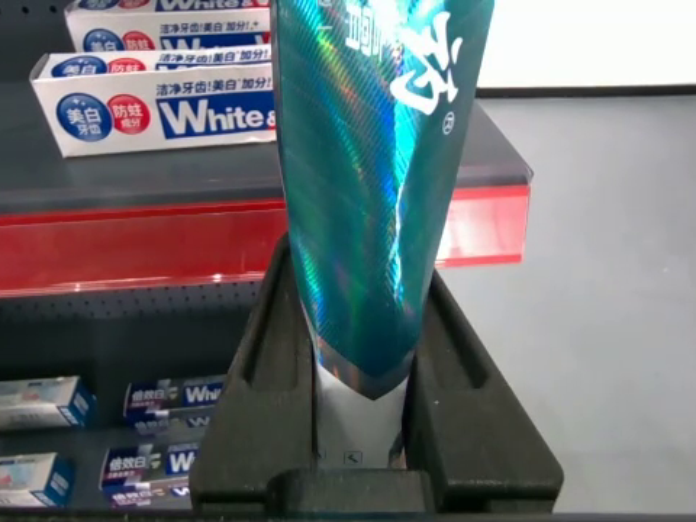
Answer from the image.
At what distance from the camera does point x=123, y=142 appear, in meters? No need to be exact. From where the picture was taken, point x=123, y=142 is about 0.26 m away.
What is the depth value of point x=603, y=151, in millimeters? In camera coordinates, point x=603, y=151 has a depth of 1720 mm.
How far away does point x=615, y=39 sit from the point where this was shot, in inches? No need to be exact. Measured from the camera, point x=615, y=39 is 75 in away.
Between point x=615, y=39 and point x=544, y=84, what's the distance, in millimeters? A straight line from point x=615, y=39 to point x=544, y=84 would be 285 mm long.
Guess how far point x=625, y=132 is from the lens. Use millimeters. The distance between the lens and point x=625, y=132 is 1806 mm.
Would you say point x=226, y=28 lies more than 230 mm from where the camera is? Yes
